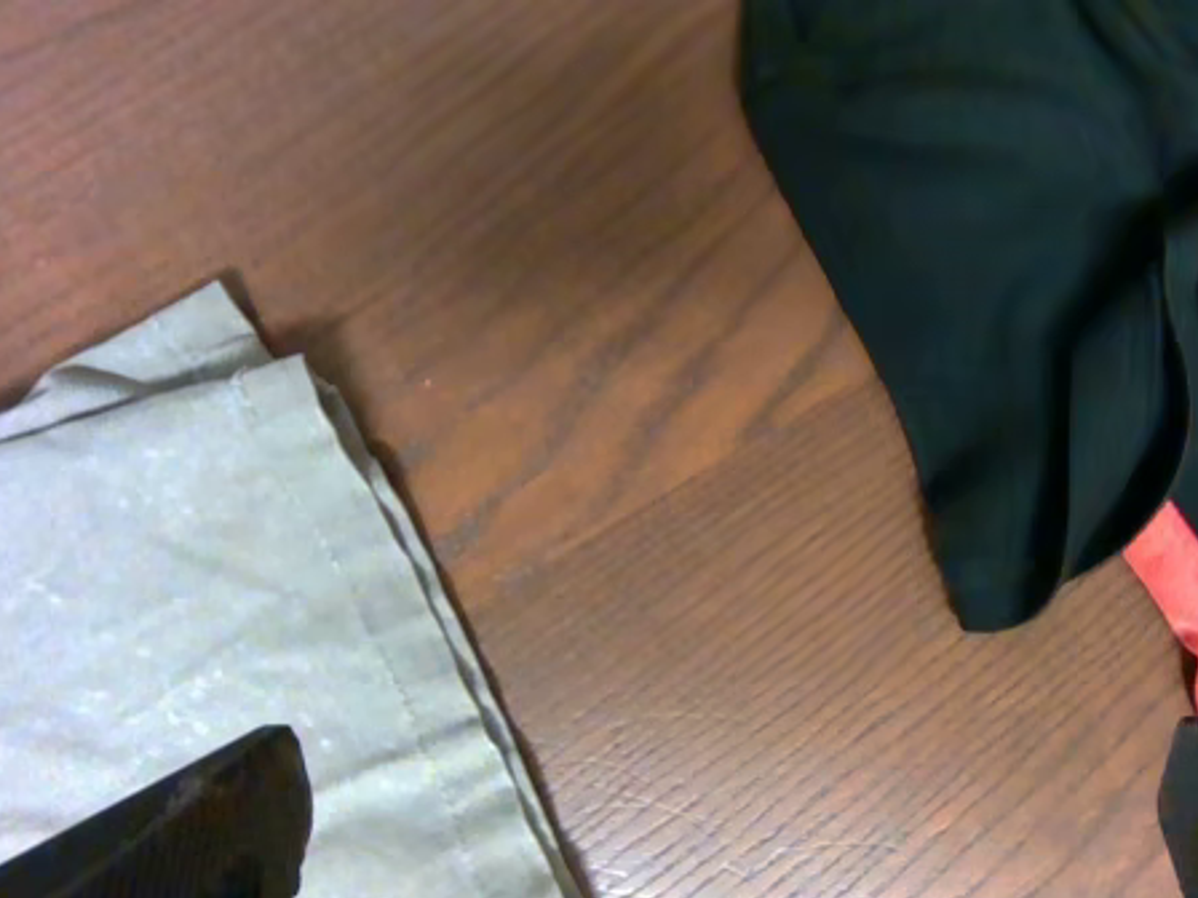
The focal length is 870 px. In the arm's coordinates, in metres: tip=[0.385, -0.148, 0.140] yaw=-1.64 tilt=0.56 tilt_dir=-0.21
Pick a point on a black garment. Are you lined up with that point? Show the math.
Black garment: at (1196, 225)
Where the gripper would land: (682, 669)
Error right in the picture: about 0.138 m
Error up in the picture: about 0.122 m
Picture right, in the arm's axes = (cos(yaw), sin(yaw)) = (cos(-1.64), sin(-1.64)) = (-0.069, -0.998)
Picture up, in the arm's axes = (-sin(yaw), cos(yaw)) = (0.998, -0.069)
Move = error right * picture right + error up * picture up = 0.138 * (-0.069, -0.998) + 0.122 * (0.998, -0.069) = (0.112, -0.146) m
Goal = tip + move = (0.385, -0.148) + (0.112, -0.146) = (0.497, -0.294) m
Length of the move = sqrt(0.112^2 + (-0.146)^2) = 0.184 m
Lined up (within 0.02 m)? 0.184 >= 0.02, so no
